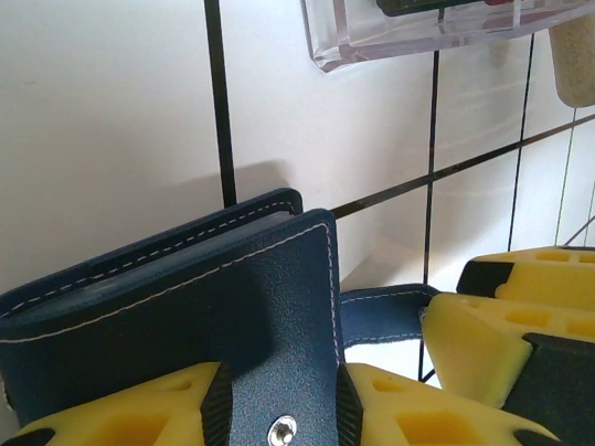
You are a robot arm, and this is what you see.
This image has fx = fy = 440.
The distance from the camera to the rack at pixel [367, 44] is 4.9 in.
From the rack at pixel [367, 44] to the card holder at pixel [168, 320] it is 3.6 in.
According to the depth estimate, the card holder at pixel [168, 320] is 3.2 in from the camera.
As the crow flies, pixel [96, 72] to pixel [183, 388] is 2.4 in.
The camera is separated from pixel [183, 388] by 3.1 in.
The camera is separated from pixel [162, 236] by 3.7 in.
